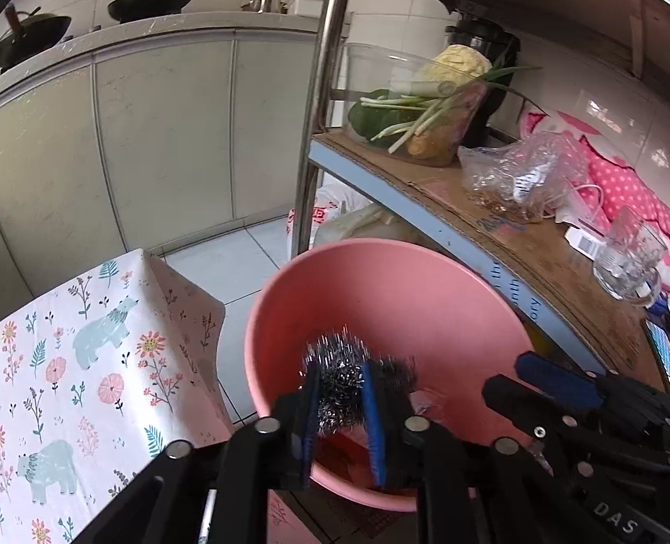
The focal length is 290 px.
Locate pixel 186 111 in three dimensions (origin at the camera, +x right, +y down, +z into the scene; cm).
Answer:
(-40.9, -45.2, 65.5)

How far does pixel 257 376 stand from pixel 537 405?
0.470 feet

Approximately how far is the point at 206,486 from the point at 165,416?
91 mm

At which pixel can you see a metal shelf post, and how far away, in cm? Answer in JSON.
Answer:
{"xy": [318, 115], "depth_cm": 43.2}

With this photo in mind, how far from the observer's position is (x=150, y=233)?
80.8cm

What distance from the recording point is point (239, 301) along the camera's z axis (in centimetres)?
82.5

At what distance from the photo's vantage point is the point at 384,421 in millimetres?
79

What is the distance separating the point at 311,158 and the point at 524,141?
0.328m

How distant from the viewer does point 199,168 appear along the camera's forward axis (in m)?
0.793

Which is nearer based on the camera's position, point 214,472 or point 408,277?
point 214,472

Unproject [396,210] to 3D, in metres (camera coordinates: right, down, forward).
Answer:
(0.077, -0.078, 0.362)

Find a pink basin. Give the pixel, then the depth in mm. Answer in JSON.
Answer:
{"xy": [406, 297], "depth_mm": 293}

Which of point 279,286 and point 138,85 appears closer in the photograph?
point 279,286

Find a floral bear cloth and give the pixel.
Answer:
[67,363]

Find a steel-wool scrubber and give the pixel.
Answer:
[344, 373]

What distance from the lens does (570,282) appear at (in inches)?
8.97

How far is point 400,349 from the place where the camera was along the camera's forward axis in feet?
1.094

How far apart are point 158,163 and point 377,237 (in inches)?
25.98

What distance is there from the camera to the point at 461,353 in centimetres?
27.5

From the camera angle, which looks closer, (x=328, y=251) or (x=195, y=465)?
(x=195, y=465)

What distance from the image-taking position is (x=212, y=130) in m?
0.743
